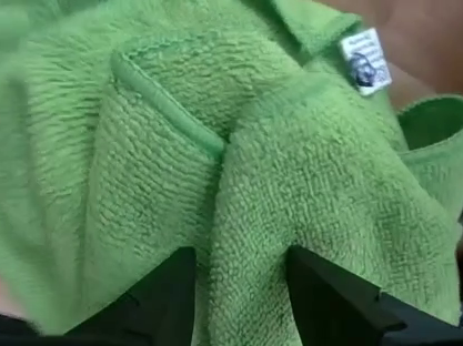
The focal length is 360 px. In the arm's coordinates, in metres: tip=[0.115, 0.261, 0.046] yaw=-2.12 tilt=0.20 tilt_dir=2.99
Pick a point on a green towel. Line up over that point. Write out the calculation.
Green towel: at (182, 144)
Spot straight below the gripper: (246, 262)
Offset right in the picture ≈ -0.018 m
Offset up in the picture ≈ 0.035 m
Picture right, in the arm's axes = (cos(yaw), sin(yaw)) = (cos(-2.12), sin(-2.12)) = (-0.522, -0.853)
Picture up, in the arm's axes = (-sin(yaw), cos(yaw)) = (0.853, -0.522)
Move = offset right · picture right + offset up · picture up = -0.018 · (-0.522, -0.853) + 0.035 · (0.853, -0.522) = (0.039, -0.003) m
Target = tip + move = (0.115, 0.261) + (0.039, -0.003) = (0.154, 0.258) m
Distance to move = √(0.039² + (-0.003)²) = 0.039 m
Lined up already (within 0.02 m)? 0.039 ≥ 0.02, so no
